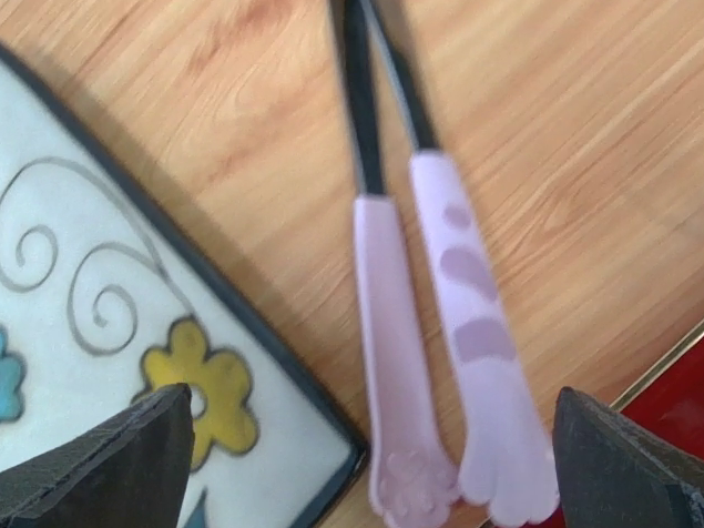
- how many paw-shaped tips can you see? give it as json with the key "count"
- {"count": 2}
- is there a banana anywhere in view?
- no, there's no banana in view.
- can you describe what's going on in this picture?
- a pair of tongs with dark arms and pale purple ends shaped like animal paws is lying on a wood-grain surface. to the left is a white flat piece with a dark edge, decorated with swirls and colourful flowers, and a red object with a gold-coloured edge pokes in at the lower right. two dark gripper fingers show at the bottom corners.
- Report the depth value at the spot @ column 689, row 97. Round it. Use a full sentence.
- From the lens, the spot @ column 689, row 97 is about 0.20 m away.
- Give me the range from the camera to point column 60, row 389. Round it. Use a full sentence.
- The scene depth at point column 60, row 389 is 0.25 m.
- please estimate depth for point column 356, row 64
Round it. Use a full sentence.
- Point column 356, row 64 is at a depth of 0.24 m.
